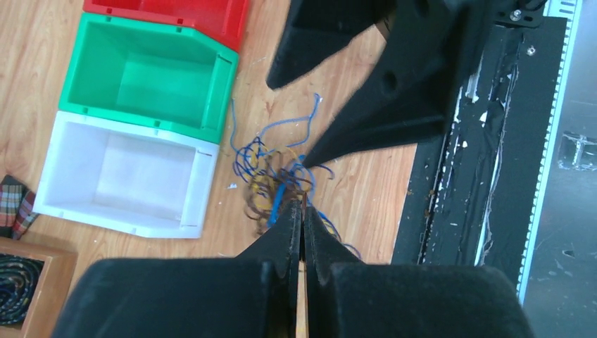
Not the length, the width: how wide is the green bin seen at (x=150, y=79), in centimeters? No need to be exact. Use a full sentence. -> The physical width of the green bin seen at (x=150, y=79) comes out to 12 cm.
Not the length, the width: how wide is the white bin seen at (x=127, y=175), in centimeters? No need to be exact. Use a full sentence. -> The physical width of the white bin seen at (x=127, y=175) comes out to 12 cm.
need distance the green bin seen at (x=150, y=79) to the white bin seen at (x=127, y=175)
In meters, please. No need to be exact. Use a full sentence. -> A straight line from the green bin seen at (x=150, y=79) to the white bin seen at (x=127, y=175) would be 0.14 m long.
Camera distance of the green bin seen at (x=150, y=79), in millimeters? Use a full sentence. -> Looking through the camera, the green bin seen at (x=150, y=79) is about 428 mm away.
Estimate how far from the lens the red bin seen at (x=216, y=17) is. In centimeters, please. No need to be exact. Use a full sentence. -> The range from the camera to the red bin seen at (x=216, y=17) is 43 cm.
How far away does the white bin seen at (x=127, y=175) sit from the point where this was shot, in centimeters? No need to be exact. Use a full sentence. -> Along the camera's viewing axis, the white bin seen at (x=127, y=175) is 42 cm out.
